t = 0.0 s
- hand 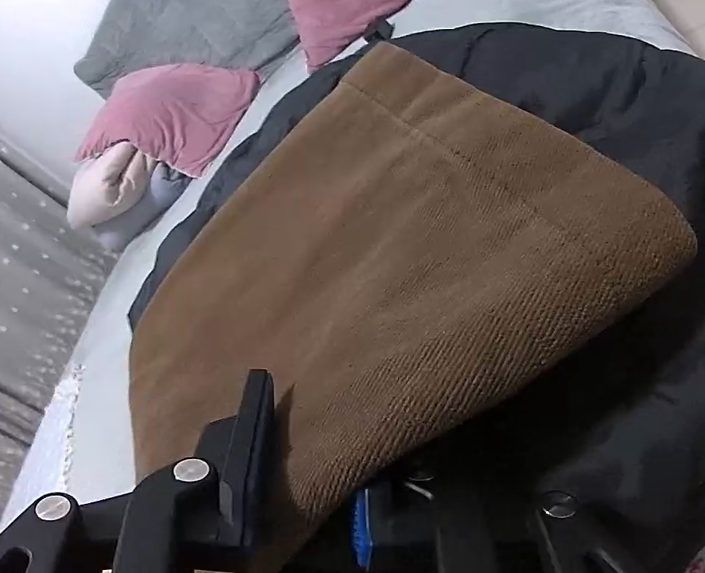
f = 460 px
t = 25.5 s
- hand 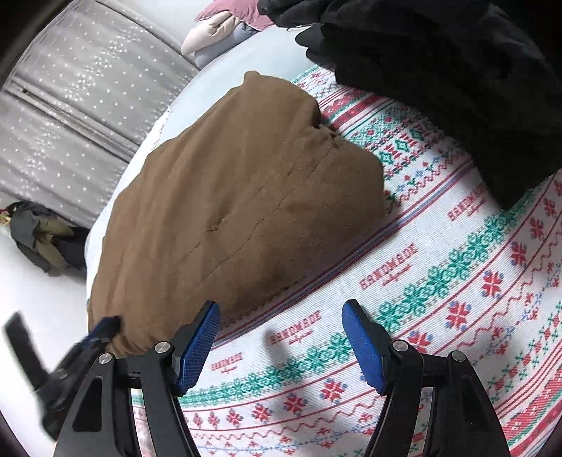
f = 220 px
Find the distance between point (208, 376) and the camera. Roughly 0.15 meters.
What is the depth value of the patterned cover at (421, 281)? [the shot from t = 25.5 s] That's 0.09 meters.
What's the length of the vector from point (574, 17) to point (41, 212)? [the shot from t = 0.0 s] Straight line: 2.62 meters.
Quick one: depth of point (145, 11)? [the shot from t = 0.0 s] Somewhere near 1.22 meters.
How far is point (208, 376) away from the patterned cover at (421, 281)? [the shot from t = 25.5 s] Close to 0.17 meters.
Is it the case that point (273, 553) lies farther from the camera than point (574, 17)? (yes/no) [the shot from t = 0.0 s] No.
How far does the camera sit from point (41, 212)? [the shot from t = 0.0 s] Estimated at 2.08 meters.
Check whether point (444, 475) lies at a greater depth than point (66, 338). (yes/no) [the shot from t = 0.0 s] No.
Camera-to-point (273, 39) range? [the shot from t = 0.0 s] Close to 1.23 meters.
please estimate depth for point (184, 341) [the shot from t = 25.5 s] 0.08 meters, roughly.
